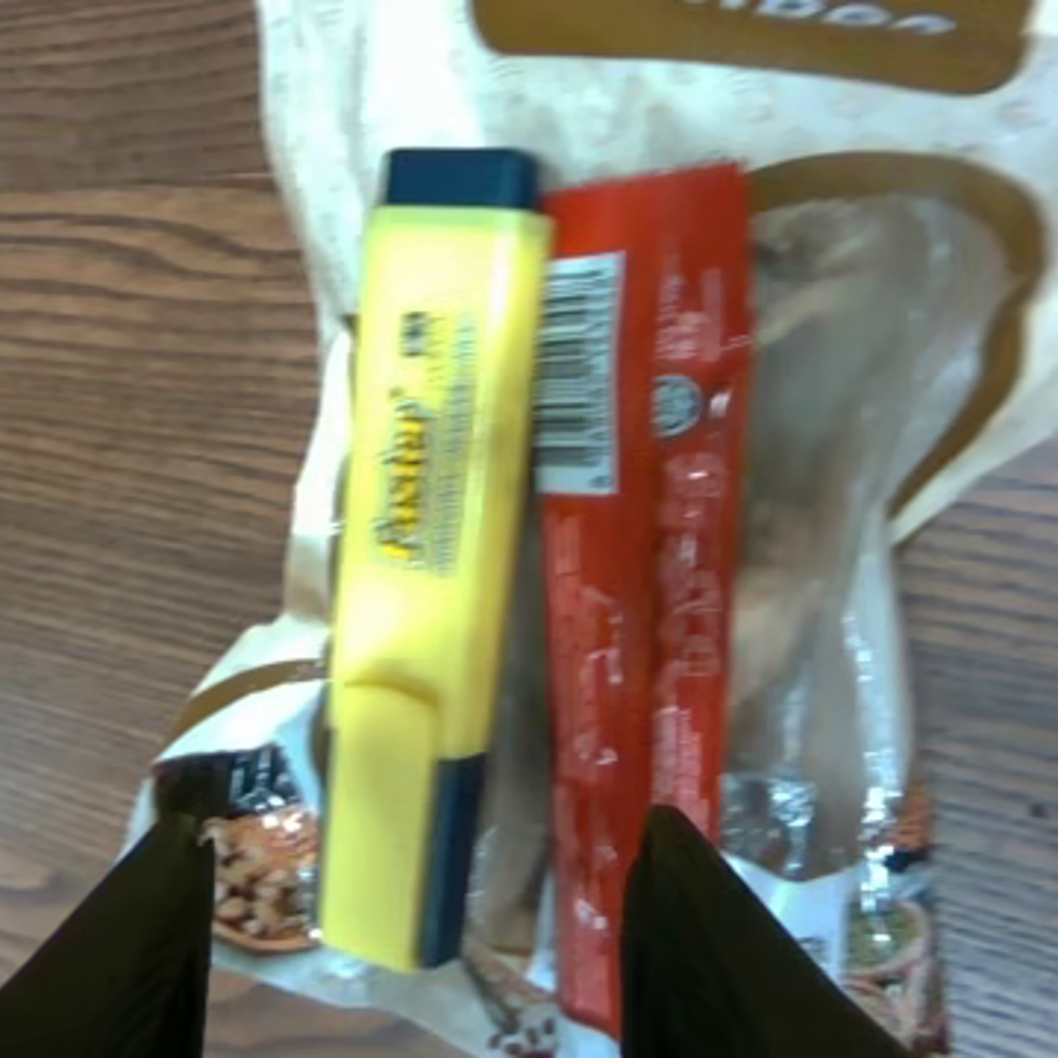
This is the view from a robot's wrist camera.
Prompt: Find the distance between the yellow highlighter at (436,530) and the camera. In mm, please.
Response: ~134mm.

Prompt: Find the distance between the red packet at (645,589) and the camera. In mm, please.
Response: ~131mm.

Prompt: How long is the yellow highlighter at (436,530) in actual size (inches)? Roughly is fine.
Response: ~5in.

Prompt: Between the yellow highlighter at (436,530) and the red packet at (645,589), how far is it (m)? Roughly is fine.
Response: ~0.03m.

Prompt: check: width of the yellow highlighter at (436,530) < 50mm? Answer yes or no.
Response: Yes.

